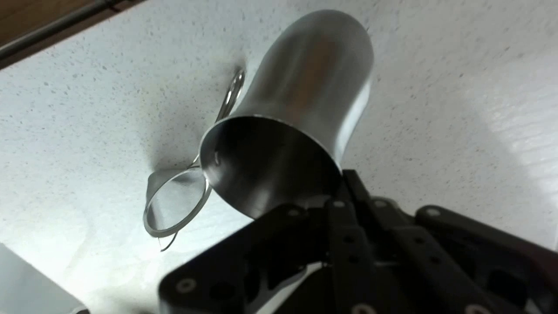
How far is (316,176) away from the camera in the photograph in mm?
197

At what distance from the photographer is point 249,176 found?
19.4cm

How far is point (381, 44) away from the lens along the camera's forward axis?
306 millimetres

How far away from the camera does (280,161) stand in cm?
20.5

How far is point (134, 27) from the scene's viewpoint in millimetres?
308

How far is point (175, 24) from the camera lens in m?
0.30

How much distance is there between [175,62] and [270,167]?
0.19 metres

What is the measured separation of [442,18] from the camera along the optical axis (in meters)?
0.29

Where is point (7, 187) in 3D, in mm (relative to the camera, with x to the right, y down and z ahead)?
(-387, 42, 452)

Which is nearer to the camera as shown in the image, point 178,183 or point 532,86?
point 532,86

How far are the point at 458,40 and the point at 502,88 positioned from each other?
0.08m

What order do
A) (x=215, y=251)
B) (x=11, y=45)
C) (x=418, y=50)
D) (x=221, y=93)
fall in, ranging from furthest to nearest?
1. (x=11, y=45)
2. (x=221, y=93)
3. (x=418, y=50)
4. (x=215, y=251)

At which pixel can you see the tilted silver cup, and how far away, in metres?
(314, 78), 0.154 metres

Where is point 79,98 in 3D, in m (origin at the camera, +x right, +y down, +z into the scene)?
(-0.227, -0.067, 0.359)

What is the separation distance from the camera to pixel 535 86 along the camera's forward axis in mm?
323

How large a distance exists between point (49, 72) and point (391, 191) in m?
0.42

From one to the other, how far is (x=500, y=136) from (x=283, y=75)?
1.061ft

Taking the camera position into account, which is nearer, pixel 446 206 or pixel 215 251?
pixel 215 251
